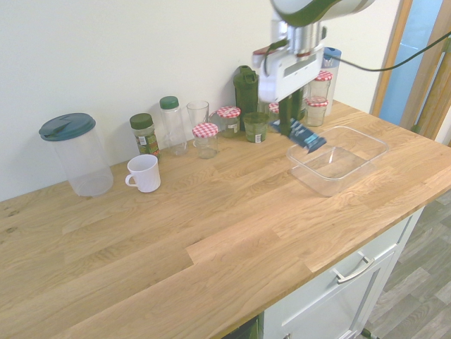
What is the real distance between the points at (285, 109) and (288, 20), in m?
0.20
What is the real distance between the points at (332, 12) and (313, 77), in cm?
22.3
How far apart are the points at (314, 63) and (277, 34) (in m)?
0.13
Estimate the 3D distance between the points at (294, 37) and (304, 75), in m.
0.10
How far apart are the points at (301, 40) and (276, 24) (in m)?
0.05
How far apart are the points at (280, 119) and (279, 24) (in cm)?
17.9
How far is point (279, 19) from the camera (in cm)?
47.2
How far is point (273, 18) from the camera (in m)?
0.48
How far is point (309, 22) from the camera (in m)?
0.37
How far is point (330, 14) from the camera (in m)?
0.38
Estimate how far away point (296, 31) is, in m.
0.47
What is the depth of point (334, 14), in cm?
38.5
